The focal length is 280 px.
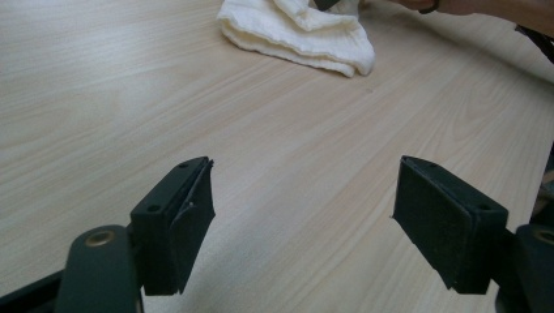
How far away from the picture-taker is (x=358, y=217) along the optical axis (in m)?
0.173

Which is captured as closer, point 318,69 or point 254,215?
point 254,215

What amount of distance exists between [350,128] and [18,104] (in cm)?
21.5

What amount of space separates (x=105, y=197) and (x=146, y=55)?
0.120 meters

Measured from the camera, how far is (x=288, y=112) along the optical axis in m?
0.212

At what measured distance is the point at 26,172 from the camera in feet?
0.473

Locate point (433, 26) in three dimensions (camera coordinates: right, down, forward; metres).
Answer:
(0.204, -0.171, 0.369)

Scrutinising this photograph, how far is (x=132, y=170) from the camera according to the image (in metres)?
0.158

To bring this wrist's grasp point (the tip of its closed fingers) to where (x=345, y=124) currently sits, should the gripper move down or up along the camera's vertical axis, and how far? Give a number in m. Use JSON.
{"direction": "up", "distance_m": 0.032}

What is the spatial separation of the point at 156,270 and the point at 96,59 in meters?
0.192

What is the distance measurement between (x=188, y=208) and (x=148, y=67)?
16.8 centimetres

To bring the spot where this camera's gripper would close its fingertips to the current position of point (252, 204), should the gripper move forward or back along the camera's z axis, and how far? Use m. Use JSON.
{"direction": "forward", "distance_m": 0.049}

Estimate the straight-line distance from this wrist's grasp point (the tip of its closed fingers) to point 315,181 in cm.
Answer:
7.0

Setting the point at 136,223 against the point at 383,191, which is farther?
the point at 383,191

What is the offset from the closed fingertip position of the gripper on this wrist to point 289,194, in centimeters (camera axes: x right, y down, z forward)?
(-0.2, 1.6, 5.8)

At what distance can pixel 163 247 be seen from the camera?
67mm

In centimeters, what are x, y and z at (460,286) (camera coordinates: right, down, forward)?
(4.7, 3.3, 7.2)

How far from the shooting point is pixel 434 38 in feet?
1.142

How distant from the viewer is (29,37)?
0.199 meters

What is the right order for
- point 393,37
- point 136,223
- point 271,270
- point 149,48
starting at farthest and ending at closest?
point 393,37, point 149,48, point 271,270, point 136,223

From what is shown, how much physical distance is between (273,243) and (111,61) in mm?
172

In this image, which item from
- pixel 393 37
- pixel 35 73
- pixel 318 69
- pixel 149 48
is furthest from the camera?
pixel 393 37

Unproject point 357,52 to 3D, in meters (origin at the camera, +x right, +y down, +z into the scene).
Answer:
(0.072, -0.094, 0.255)

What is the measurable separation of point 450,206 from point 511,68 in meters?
0.384

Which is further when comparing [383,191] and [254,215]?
[383,191]

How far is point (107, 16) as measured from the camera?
0.231 meters

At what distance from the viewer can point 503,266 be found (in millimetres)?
66
